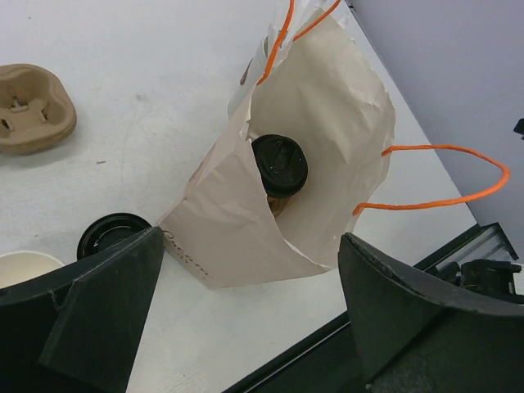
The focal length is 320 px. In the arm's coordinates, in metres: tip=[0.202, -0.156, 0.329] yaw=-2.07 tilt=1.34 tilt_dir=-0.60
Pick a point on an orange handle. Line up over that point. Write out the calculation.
Orange handle: at (282, 33)
Where the gripper would land: (158, 307)
Error right in the image ≈ 0.022 m
Error up in the image ≈ 0.153 m
Image right, in the arm's axes = (cos(yaw), sin(yaw)) = (cos(-2.07), sin(-2.07)) = (-0.479, -0.878)
Image up, in the arm's axes = (-sin(yaw), cos(yaw)) = (0.878, -0.479)
Move = error right * image right + error up * image up = 0.022 * (-0.479, -0.878) + 0.153 * (0.878, -0.479) = (0.124, -0.093) m
New position = tip + move = (0.202, -0.156) + (0.124, -0.093) = (0.326, -0.249) m
Length of the move = sqrt(0.124^2 + (-0.093)^2) = 0.155 m
Lined up to begin with (within 0.02 m)? 0.155 >= 0.02, so no
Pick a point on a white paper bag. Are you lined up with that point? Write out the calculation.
White paper bag: at (322, 98)
Where the gripper would land: (158, 307)
Error right in the image ≈ 0.129 m
Error up in the image ≈ 0.219 m
Image right, in the arm's axes = (cos(yaw), sin(yaw)) = (cos(-2.07), sin(-2.07)) = (-0.479, -0.878)
Image up, in the arm's axes = (-sin(yaw), cos(yaw)) = (0.878, -0.479)
Move = error right * image right + error up * image up = 0.129 * (-0.479, -0.878) + 0.219 * (0.878, -0.479) = (0.130, -0.218) m
New position = tip + move = (0.202, -0.156) + (0.130, -0.218) = (0.332, -0.374) m
Length of the move = sqrt(0.130^2 + (-0.218)^2) = 0.254 m
Lined up (within 0.02 m)? 0.254 >= 0.02, so no
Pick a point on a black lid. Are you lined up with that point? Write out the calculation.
Black lid: at (279, 155)
Where the gripper would land: (158, 307)
Error right in the image ≈ 0.111 m
Error up in the image ≈ 0.181 m
Image right, in the arm's axes = (cos(yaw), sin(yaw)) = (cos(-2.07), sin(-2.07)) = (-0.479, -0.878)
Image up, in the arm's axes = (-sin(yaw), cos(yaw)) = (0.878, -0.479)
Move = error right * image right + error up * image up = 0.111 * (-0.479, -0.878) + 0.181 * (0.878, -0.479) = (0.106, -0.184) m
New position = tip + move = (0.202, -0.156) + (0.106, -0.184) = (0.308, -0.340) m
Length of the move = sqrt(0.106^2 + (-0.184)^2) = 0.212 m
Lined up (within 0.02 m)? 0.212 >= 0.02, so no
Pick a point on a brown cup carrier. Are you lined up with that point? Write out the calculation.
Brown cup carrier: at (37, 110)
Where the gripper would land: (158, 307)
Error right in the image ≈ -0.193 m
Error up in the image ≈ 0.233 m
Image right, in the arm's axes = (cos(yaw), sin(yaw)) = (cos(-2.07), sin(-2.07)) = (-0.479, -0.878)
Image up, in the arm's axes = (-sin(yaw), cos(yaw)) = (0.878, -0.479)
Move = error right * image right + error up * image up = -0.193 * (-0.479, -0.878) + 0.233 * (0.878, -0.479) = (0.297, 0.058) m
New position = tip + move = (0.202, -0.156) + (0.297, 0.058) = (0.499, -0.098) m
Length of the move = sqrt(0.297^2 + 0.058^2) = 0.303 m
Lined up (within 0.02 m)? 0.303 >= 0.02, so no
